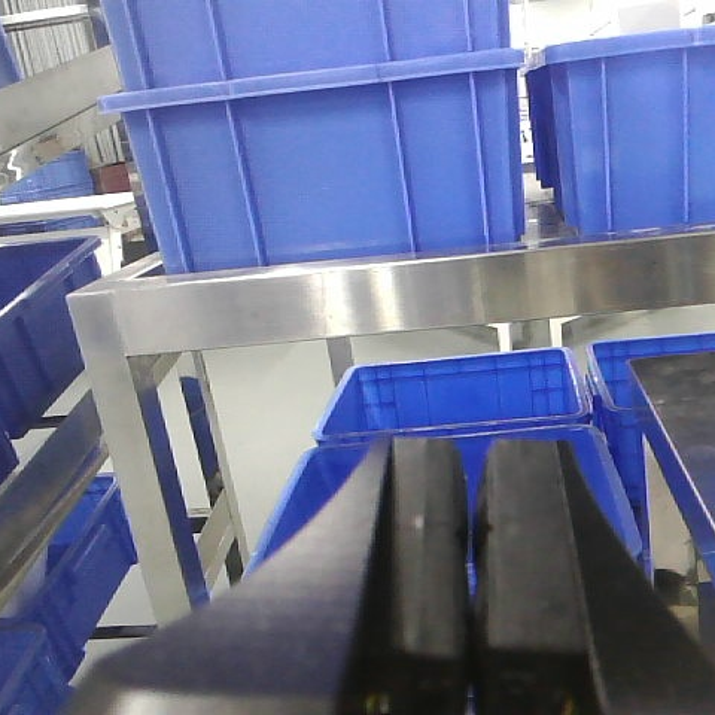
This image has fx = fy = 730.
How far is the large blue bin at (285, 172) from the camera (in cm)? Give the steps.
Actual size ≈ 32.5 cm
Edge pixels: (144, 189), (519, 146)
Apparent size = √((519 - 144)² + (189 - 146)²) = 377 px
Distance from the camera = focal length · actual size / apparent size = 730 · 32.5 / 377 = 62.9 cm
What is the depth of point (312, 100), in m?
0.613
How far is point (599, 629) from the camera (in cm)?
7.4
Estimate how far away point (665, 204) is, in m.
0.641
